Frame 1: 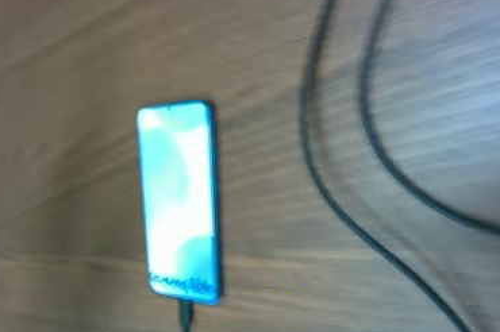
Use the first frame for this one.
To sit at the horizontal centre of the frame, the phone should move right.
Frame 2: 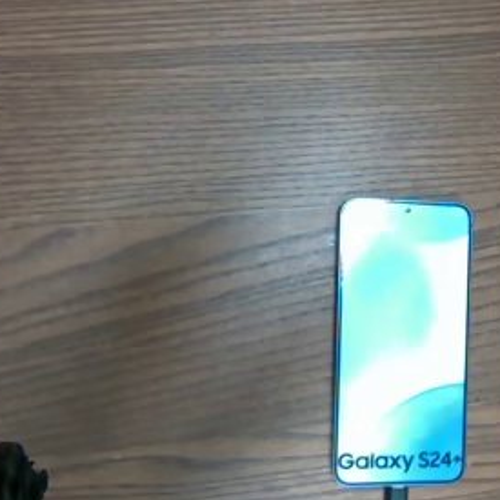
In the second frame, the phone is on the right.
